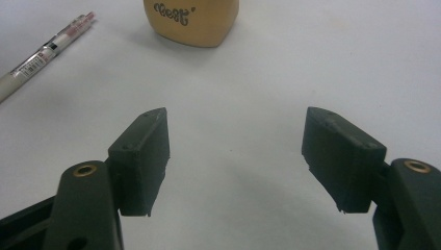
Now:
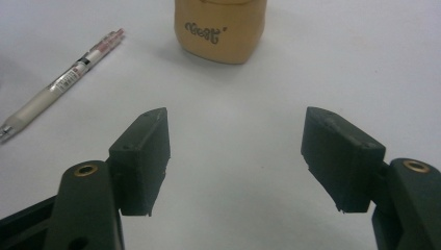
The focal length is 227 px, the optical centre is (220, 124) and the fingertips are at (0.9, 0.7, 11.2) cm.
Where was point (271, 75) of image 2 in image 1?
[246, 58]
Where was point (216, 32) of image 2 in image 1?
[185, 13]
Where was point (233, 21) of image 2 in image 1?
[201, 0]
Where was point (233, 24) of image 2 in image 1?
[201, 4]
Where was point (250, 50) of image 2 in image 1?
[223, 32]
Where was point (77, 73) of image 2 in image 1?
[43, 58]
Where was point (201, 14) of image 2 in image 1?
out of view
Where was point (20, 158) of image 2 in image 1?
out of view
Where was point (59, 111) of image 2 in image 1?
[24, 98]
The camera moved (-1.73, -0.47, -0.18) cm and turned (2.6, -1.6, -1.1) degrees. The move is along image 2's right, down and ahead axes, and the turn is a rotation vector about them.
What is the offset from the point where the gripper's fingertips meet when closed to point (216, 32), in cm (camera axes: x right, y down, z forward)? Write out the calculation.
In image 1: (185, 13)
Lens distortion: small
With the camera's turn undone = (185, 13) rotated by (-2.6, 1.6, 1.1) degrees = (194, 25)
Disparity in x = 194 − 216 = -22 px
Pixels from centre = 194 − 220 = -26 px
Depth = (focal length × move right − pixels from centre × move ahead) ÷ disparity = (227 × (-1.73) − (-26) × (-0.18)) ÷ (-22) = (-392.71 − 4.68) ÷ (-22) = -397.39 ÷ (-22) = 18.1 cm
Right of the camera = (x − centre x) × depth ÷ focal length = (216 − 220) × 18.1 ÷ 227 = -0.3 cm
Down from the camera = (y − centre y) × depth ÷ focal length = (32 − 124) × 18.1 ÷ 227 = -7.3 cm
Offset = (right, down, depth) − fingertips = (-0.3, -7.3, 18.1) − (0.9, 0.7, 11.2) = (-1.2, -8.0, 6.9) cm
Would closing now pinch that exact spot? no
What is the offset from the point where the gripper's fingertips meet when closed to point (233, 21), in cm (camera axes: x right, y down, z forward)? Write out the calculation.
In image 1: (201, 0)
Lens distortion: small
With the camera's turn undone = (201, 0) rotated by (-2.6, 1.6, 1.1) degrees = (210, 13)
Disparity in x = 210 − 233 = -23 px
Pixels from centre = 210 − 220 = -10 px
Depth = (focal length × move right − pixels from centre × move ahead) ÷ disparity = (227 × (-1.73) − (-10) × (-0.18)) ÷ (-23) = (-392.71 − 1.8) ÷ (-23) = -394.51 ÷ (-23) = 17.2 cm
Right of the camera = (x − centre x) × depth ÷ focal length = (233 − 220) × 17.2 ÷ 227 = 1.0 cm
Down from the camera = (y − centre y) × depth ÷ focal length = (21 − 124) × 17.2 ÷ 227 = -7.8 cm
Offset = (right, down, depth) − fingertips = (1.0, -7.8, 17.2) − (0.9, 0.7, 11.2) = (0.1, -8.5, 6.0) cm
Would closing now pinch that exact spot? no
